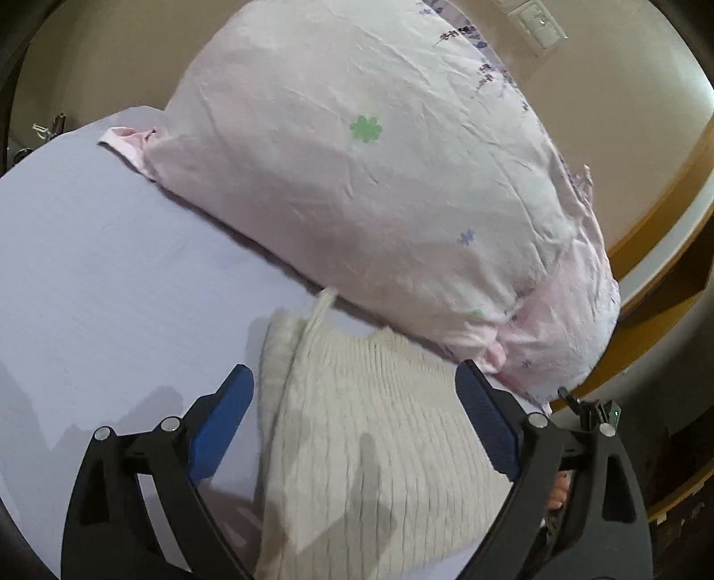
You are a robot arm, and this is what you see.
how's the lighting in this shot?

it's lit well enough to see everything, with soft shadows falling on the sheet and the fabric.

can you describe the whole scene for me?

a ribbed cream piece of knit fabric lies on a pale lavender sheet, with pale pink pillows printed with small flowers and clovers behind it. two black gripper fingers with blue pads reach in from the bottom, and there's a beige wall with a white switch or outlet plate at the top. some wooden shelving and part of a hand are visible on the right.

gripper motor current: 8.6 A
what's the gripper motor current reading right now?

the gripper motor current is 8.6 A.

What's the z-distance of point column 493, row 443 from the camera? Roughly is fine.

Somewhere near 74 mm.

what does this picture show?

a gripper with blue-padded fingers over a cream knit cloth on a bed with pale pink patterned pillows.

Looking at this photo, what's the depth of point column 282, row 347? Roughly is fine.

200 mm.

